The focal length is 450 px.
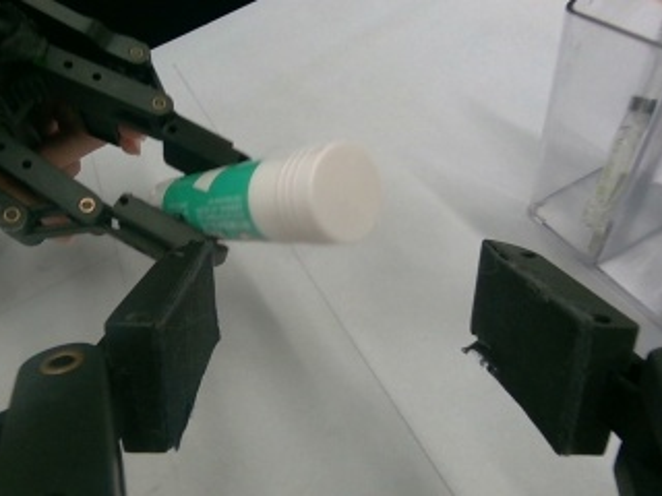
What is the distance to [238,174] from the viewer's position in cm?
12.8

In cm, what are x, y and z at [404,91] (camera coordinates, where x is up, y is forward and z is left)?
(10.5, 30.5, -4.9)

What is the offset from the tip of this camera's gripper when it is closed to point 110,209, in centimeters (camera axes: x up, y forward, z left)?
(2.1, 3.0, 7.4)

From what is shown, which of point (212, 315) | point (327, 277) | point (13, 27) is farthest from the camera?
point (327, 277)

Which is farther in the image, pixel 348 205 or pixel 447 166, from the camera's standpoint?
pixel 447 166

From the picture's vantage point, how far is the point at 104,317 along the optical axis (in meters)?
0.238

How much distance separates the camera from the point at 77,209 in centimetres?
13.7

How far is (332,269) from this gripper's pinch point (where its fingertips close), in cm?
11.6

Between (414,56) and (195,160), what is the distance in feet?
0.746

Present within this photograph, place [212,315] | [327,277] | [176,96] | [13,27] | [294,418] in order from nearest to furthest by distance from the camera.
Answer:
1. [212,315]
2. [13,27]
3. [294,418]
4. [327,277]
5. [176,96]

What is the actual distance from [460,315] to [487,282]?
0.349 ft

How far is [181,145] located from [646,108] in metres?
0.150

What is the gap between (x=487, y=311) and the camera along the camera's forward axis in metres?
0.099

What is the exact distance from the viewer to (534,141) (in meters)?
0.254

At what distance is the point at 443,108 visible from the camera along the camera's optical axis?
287 mm

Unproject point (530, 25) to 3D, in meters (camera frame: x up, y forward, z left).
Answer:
(0.156, 0.323, -0.140)

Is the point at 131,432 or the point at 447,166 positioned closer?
the point at 131,432

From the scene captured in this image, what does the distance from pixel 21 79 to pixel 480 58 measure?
27.4cm

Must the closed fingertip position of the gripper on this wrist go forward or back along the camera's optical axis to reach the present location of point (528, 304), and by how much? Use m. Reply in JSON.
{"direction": "back", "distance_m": 0.029}

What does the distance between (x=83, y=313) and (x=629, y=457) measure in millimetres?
252

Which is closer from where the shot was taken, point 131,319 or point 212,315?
point 131,319

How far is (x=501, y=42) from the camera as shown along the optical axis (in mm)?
317

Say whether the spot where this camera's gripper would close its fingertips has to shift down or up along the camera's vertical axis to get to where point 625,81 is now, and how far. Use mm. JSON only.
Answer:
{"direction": "up", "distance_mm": 60}

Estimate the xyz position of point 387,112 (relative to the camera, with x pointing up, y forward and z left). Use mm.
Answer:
(88, 296, -37)

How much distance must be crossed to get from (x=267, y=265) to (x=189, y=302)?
162mm

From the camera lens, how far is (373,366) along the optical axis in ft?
0.634

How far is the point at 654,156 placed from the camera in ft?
0.480
